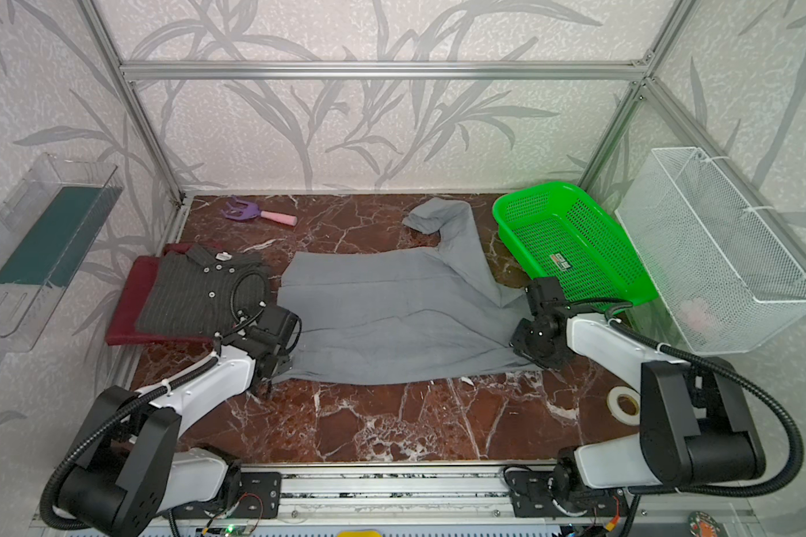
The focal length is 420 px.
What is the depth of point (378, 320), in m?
0.983
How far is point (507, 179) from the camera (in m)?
1.271
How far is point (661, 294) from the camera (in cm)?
80.0
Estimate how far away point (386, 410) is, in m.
0.861
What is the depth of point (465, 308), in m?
1.001
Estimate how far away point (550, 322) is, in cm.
68.7
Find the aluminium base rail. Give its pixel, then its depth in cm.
(396, 493), 77.2 cm
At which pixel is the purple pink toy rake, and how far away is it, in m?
(252, 212), 1.205 m
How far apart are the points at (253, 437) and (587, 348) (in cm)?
62.1
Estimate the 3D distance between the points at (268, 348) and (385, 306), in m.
0.397
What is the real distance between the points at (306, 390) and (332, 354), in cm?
8.9
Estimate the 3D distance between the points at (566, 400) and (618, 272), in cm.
37.3
